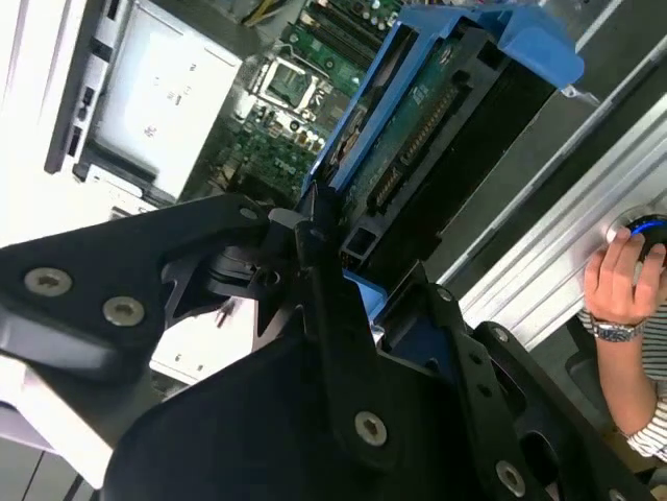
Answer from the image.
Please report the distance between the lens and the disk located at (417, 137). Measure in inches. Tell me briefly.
Seen from the camera, the disk located at (417, 137) lies at a depth of 4.4 inches.

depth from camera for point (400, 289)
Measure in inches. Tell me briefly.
The distance from the camera to point (400, 289) is 5.1 inches.

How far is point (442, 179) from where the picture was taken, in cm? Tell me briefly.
Point (442, 179) is at a depth of 11.6 centimeters.

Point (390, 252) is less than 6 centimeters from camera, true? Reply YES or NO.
NO

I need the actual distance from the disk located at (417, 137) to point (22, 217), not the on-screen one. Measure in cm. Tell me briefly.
The segment joining the disk located at (417, 137) and point (22, 217) has a length of 62.8 centimeters.

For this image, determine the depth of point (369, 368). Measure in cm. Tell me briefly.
The z-distance from the camera to point (369, 368) is 7.5 centimeters.

